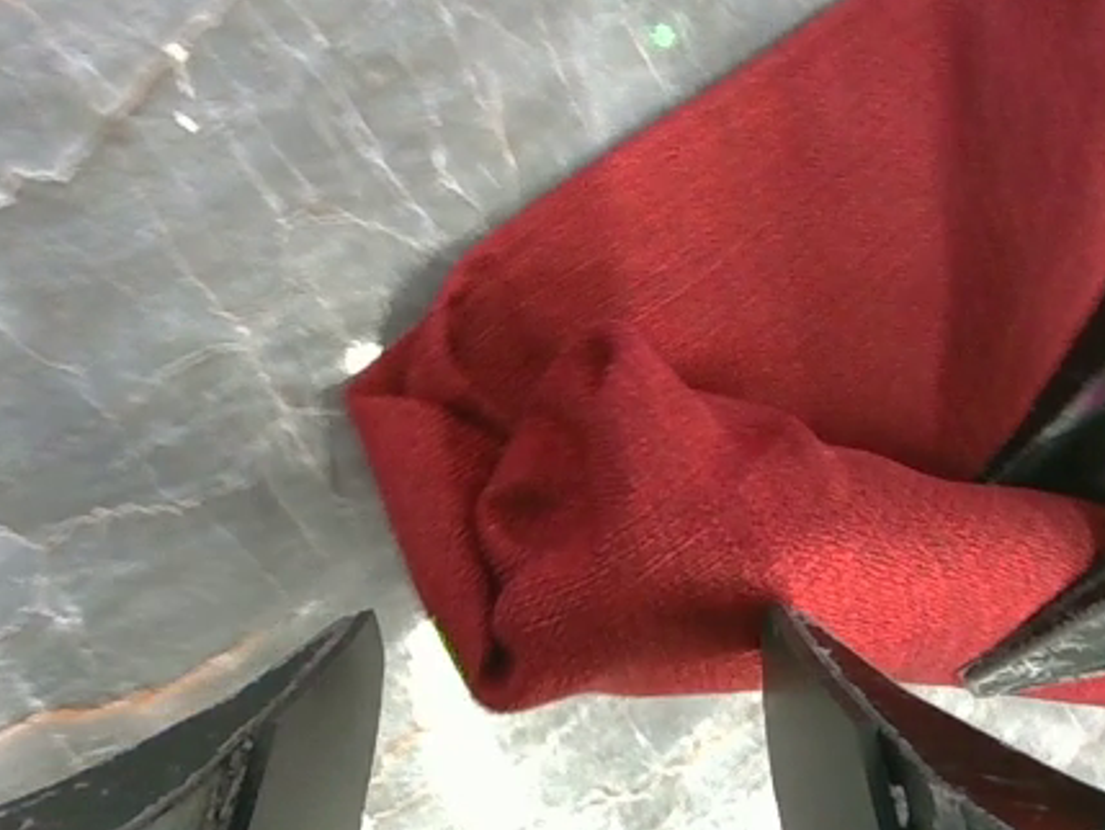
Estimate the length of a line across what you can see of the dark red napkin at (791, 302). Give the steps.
True size ≈ 11.2 cm
Edge pixels: (669, 117), (1009, 631)
Size in pixels = √((1009 − 669)² + (631 − 117)²) = 616 px
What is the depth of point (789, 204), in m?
0.200
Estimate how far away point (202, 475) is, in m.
0.156
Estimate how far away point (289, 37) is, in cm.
15.2
